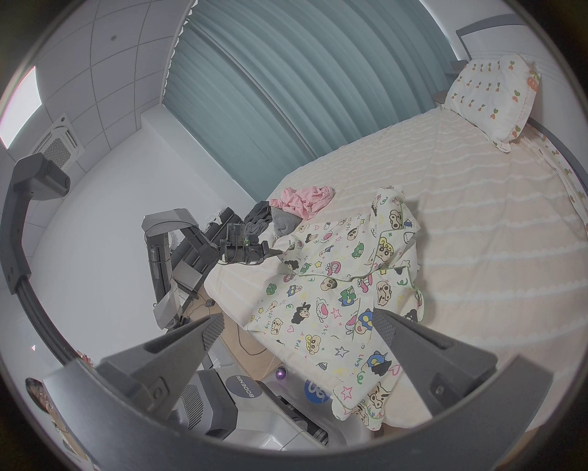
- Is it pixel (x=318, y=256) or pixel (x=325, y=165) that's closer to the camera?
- Pixel (x=318, y=256).
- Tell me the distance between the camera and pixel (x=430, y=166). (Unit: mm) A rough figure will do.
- Approx. 415 mm.
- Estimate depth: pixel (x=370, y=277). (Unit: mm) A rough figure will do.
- Approx. 313 mm.
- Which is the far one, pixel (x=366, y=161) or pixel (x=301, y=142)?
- Pixel (x=301, y=142).
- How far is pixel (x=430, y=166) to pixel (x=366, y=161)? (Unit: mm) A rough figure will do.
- Approx. 386 mm.
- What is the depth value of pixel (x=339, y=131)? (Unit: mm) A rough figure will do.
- Approx. 1394 mm.
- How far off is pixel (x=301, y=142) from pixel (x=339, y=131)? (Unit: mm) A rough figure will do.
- Approx. 464 mm.
